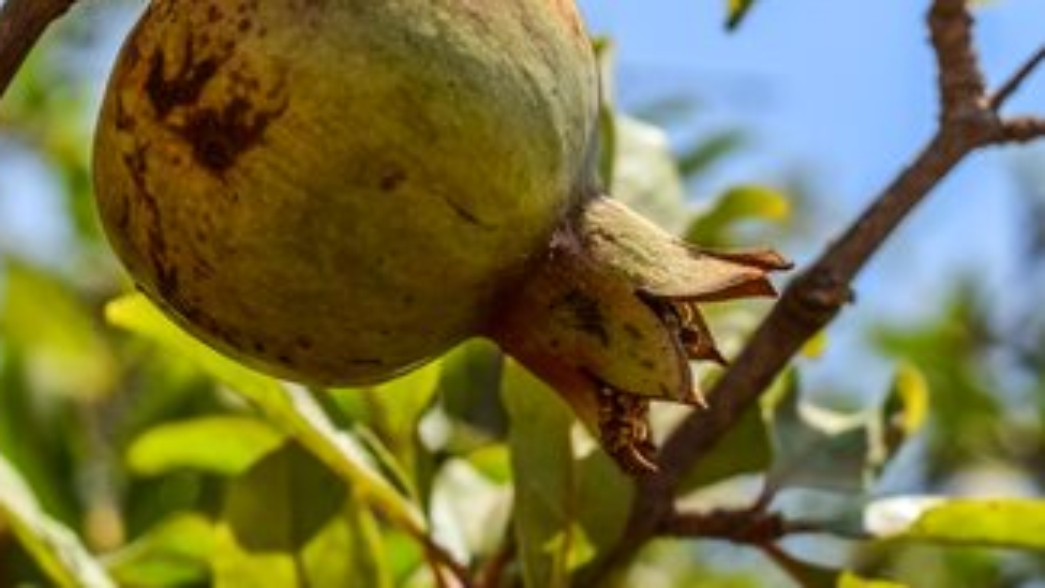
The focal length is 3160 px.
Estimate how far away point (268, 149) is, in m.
0.38
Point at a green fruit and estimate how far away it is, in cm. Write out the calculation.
Position in the image: (390, 155)
Edges: (146, 14), (705, 335)
Apparent size = √((705 − 146)² + (335 − 14)²) = 645 px
Physical size ≈ 7.9 cm
Distance from the camera = focal length × physical size / apparent size = 3160 × 7.9 / 645 = 38.7 cm
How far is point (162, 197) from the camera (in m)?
0.39
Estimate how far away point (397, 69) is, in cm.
38.0
